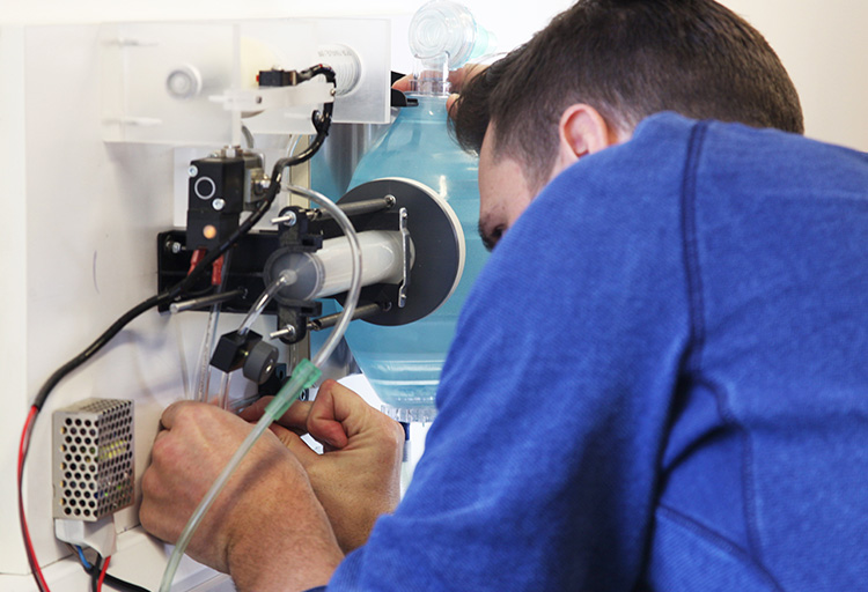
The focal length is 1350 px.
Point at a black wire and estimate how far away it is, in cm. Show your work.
Location: (210, 254)
Opposite edges: (41, 407), (332, 72)
Size in pixels = sqrt((332 - 41)**2 + (407 - 72)**2) = 444 px
True size ~ 27.2 cm
Distance from the camera = focal length * true size / size in pixels = 1350 * 27.2 / 444 = 82.7 cm
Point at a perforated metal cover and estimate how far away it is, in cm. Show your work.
Location: (93, 459)
Opposite edges: (86, 519), (100, 399)
Size in pixels = sqrt((100 - 86)**2 + (519 - 399)**2) = 121 px
True size ~ 7.2 cm
Distance from the camera = focal length * true size / size in pixels = 1350 * 7.2 / 121 = 80.3 cm
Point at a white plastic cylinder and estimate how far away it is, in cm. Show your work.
Location: (339, 267)
Opposite edges: (274, 274), (411, 248)
Size in pixels = sqrt((411 - 274)**2 + (274 - 248)**2) = 139 px
True size ~ 8.9 cm
Distance from the camera = focal length * true size / size in pixels = 1350 * 8.9 / 139 = 86.4 cm
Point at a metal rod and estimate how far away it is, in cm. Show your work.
Location: (206, 301)
Opposite edges: (169, 309), (247, 291)
Size in pixels = sqrt((247 - 169)**2 + (309 - 291)**2) = 80 px
True size ~ 5.0 cm
Distance from the camera = focal length * true size / size in pixels = 1350 * 5.0 / 80 = 84.4 cm
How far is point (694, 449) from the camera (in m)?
0.67
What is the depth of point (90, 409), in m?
0.80
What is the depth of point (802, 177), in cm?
66.5
